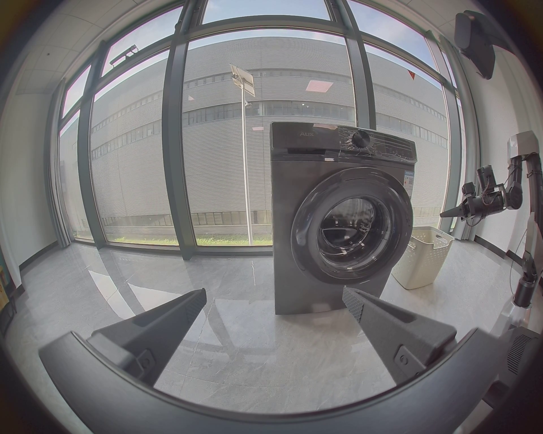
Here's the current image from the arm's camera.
The z-distance from the camera to the point at [250, 213] is 1.161 metres.
Seen from the camera, the point at [234, 236] lies at a depth of 1.231 metres.
The range from the camera to the point at [209, 208] is 1.155 metres.
